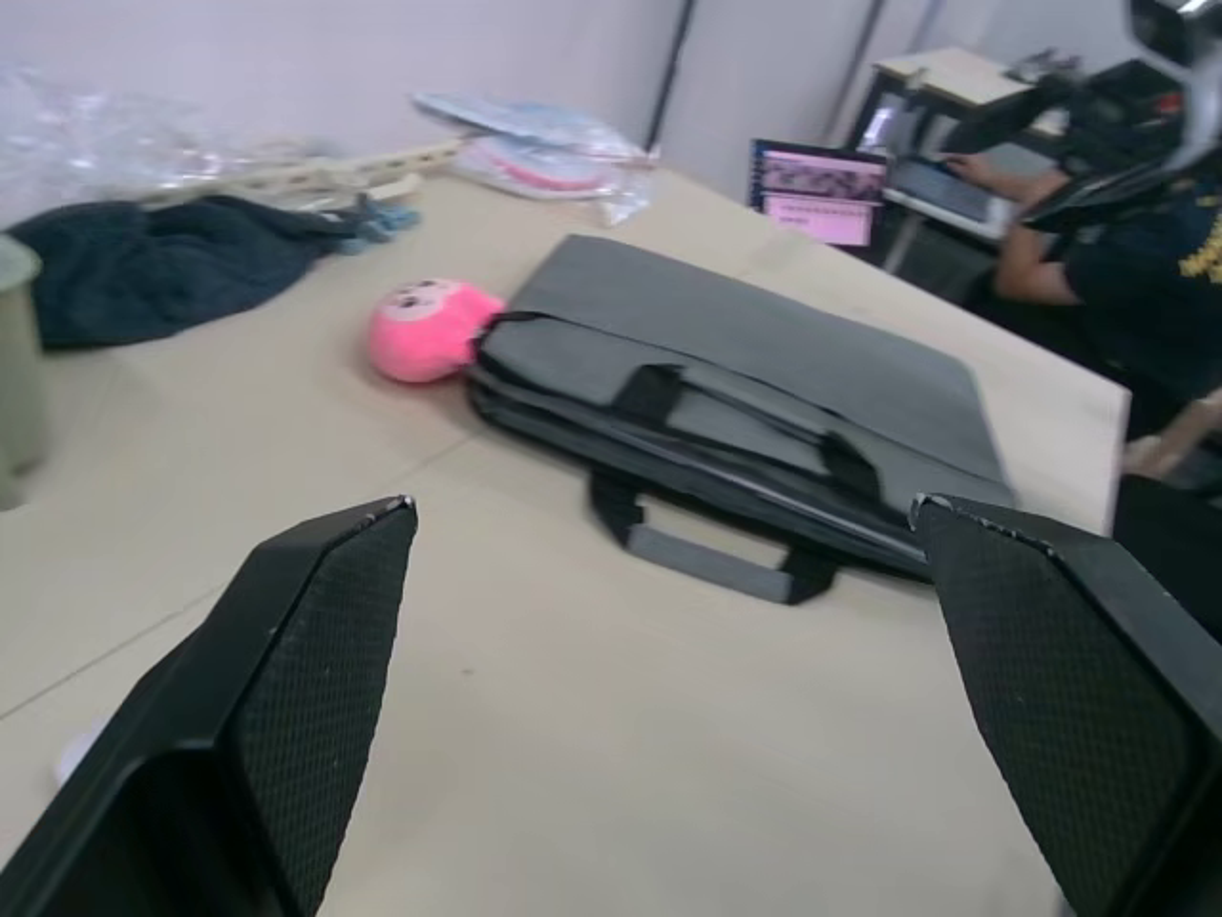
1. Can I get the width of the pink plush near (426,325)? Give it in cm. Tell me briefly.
The real width of the pink plush near (426,325) is roughly 7.5 cm.
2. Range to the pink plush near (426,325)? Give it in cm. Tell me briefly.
From the viewpoint of this photo, the pink plush near (426,325) is 49.7 cm away.
